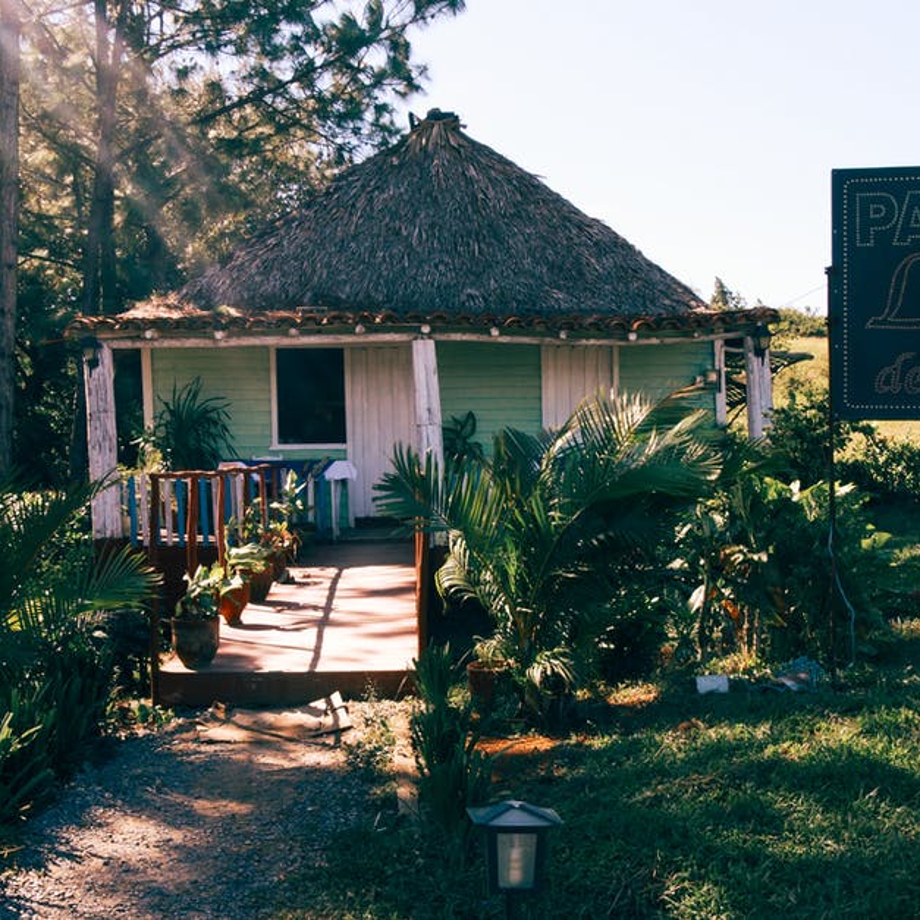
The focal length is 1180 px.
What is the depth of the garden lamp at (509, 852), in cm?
349.8
